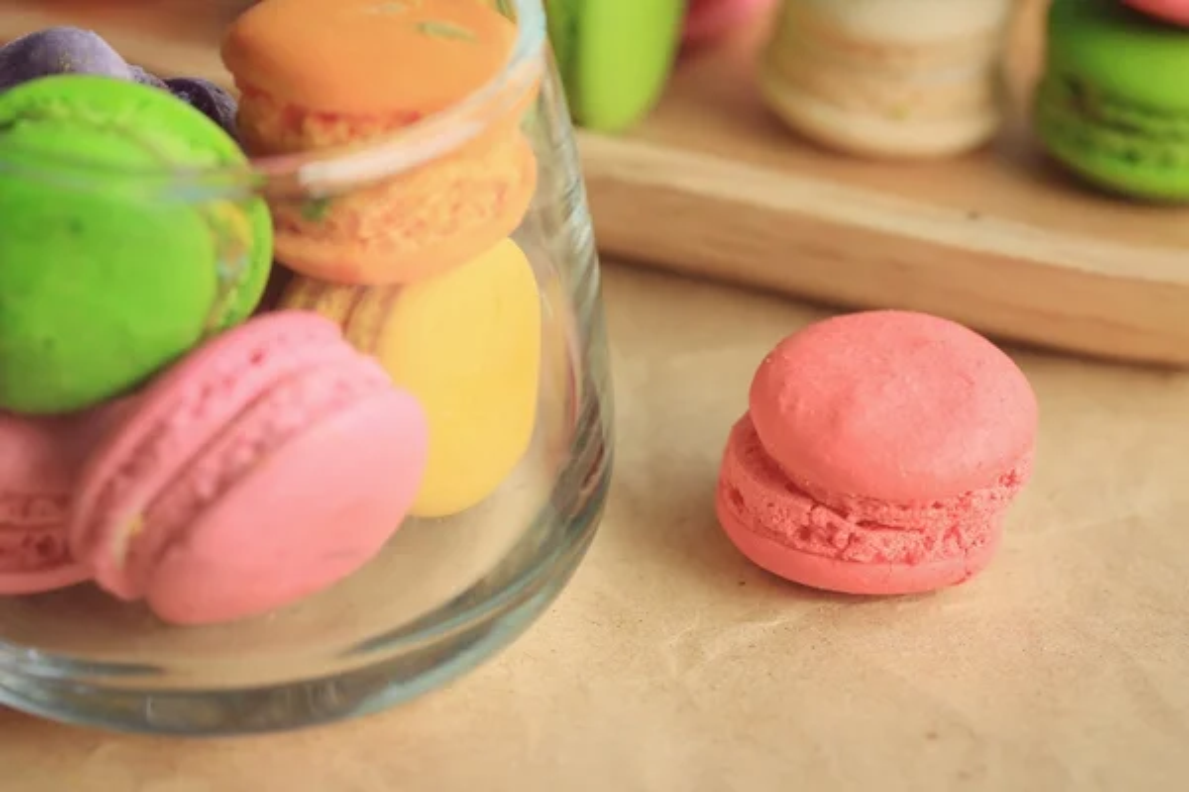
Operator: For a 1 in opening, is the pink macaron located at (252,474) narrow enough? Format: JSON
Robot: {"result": false}
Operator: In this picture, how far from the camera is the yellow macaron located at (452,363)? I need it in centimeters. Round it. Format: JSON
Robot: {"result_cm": 34}
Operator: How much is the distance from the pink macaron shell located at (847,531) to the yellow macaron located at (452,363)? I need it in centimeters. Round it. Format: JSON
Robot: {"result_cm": 7}
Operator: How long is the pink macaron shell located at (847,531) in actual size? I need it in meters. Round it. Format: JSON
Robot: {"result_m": 0.04}
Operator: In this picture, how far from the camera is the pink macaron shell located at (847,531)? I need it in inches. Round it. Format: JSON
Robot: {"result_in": 15}
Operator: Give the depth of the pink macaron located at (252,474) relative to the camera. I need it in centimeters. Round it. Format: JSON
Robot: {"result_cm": 32}
